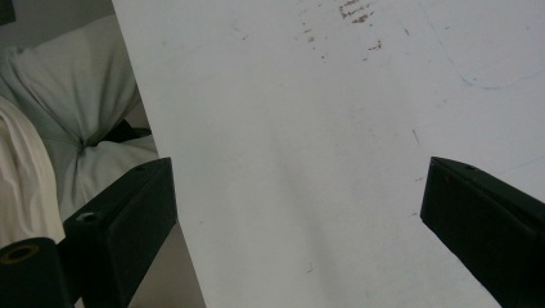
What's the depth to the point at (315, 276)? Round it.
25 cm
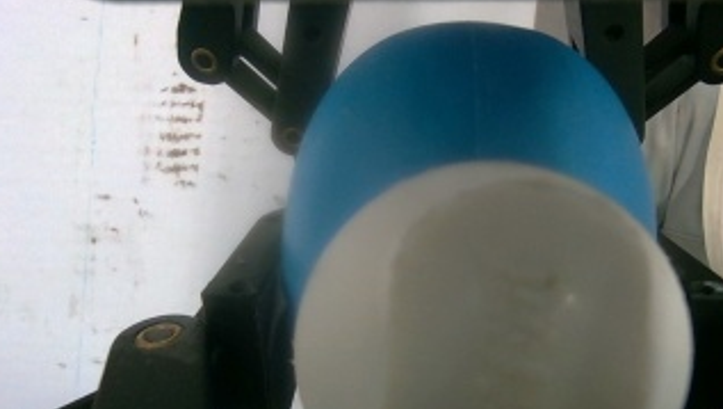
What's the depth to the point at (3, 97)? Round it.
37 cm
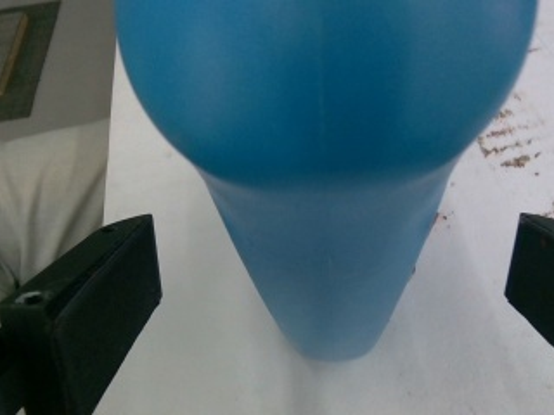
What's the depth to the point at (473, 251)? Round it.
19 cm
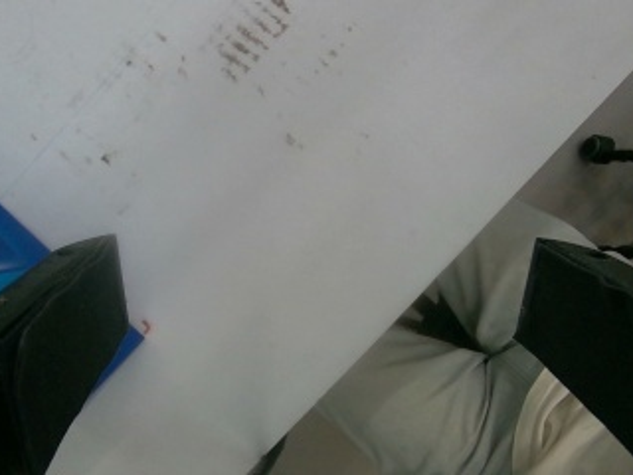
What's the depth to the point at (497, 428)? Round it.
49 cm
